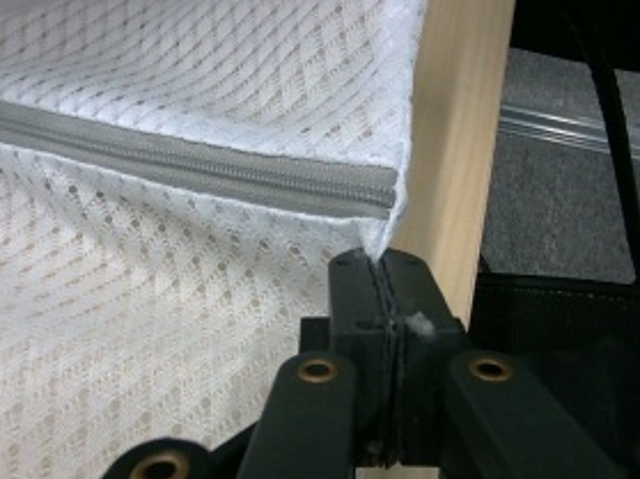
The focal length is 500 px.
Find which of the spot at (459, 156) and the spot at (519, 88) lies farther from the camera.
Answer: spot at (519, 88)
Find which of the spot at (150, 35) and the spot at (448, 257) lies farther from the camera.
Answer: spot at (150, 35)
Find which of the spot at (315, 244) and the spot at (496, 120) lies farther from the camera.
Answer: spot at (496, 120)
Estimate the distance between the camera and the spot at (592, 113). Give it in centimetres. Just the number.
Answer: 107.9
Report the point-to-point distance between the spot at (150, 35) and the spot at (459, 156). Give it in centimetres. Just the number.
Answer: 12.0
